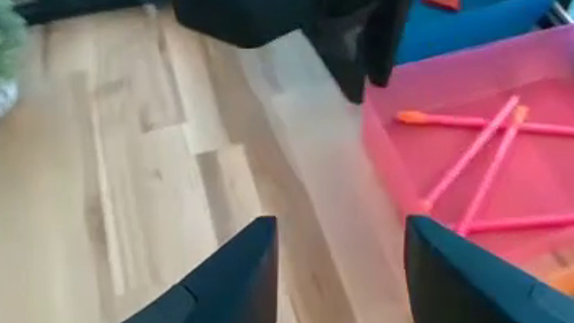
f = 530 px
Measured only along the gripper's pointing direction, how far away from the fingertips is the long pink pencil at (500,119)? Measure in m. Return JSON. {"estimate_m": 0.393}
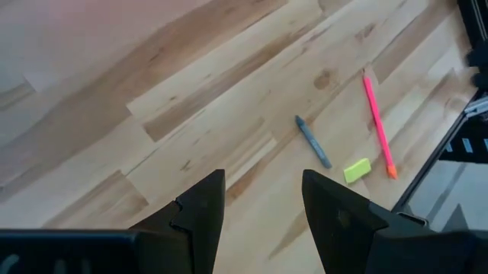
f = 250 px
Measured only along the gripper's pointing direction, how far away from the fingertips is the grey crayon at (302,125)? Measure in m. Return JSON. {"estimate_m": 0.206}
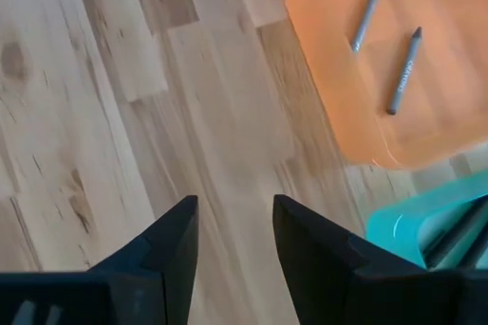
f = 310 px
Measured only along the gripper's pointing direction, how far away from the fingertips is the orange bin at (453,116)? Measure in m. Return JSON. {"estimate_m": 0.185}
